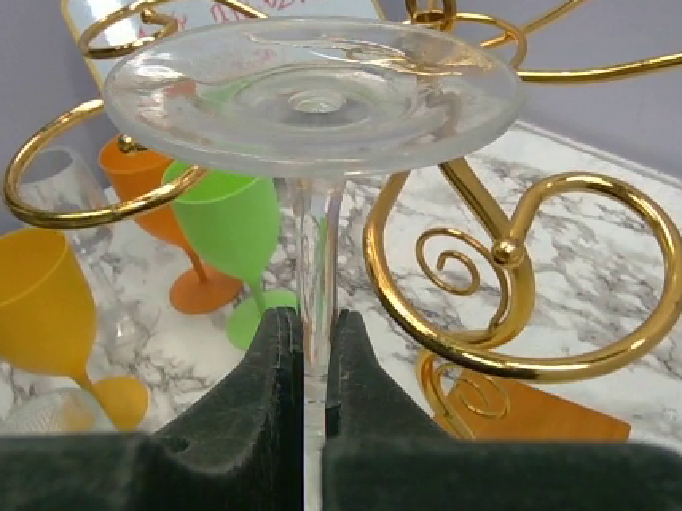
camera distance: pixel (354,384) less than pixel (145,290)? Yes
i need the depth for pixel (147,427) 505 mm
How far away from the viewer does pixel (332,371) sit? 103 mm
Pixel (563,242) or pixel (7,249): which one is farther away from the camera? Pixel (563,242)
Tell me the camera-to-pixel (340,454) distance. 33 mm
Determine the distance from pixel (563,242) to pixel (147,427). 407 mm
